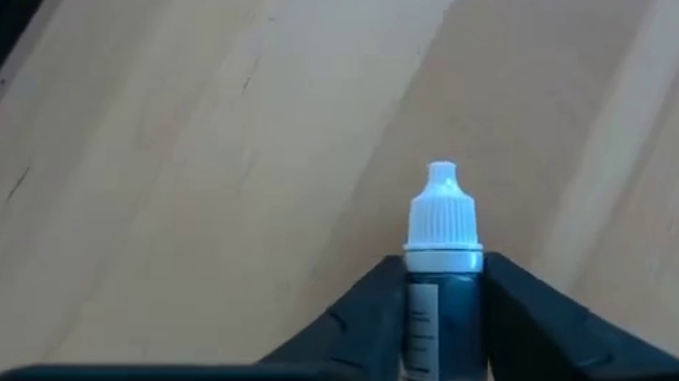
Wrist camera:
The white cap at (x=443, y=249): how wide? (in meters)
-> 0.014 meters
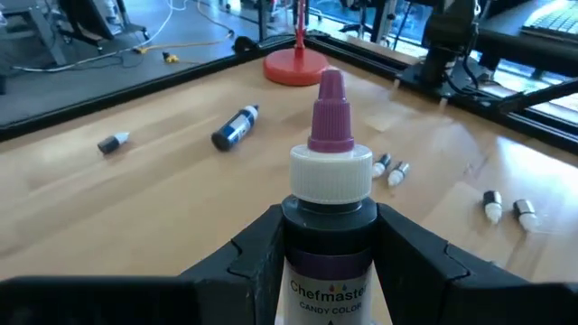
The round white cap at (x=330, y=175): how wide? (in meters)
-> 0.015 meters
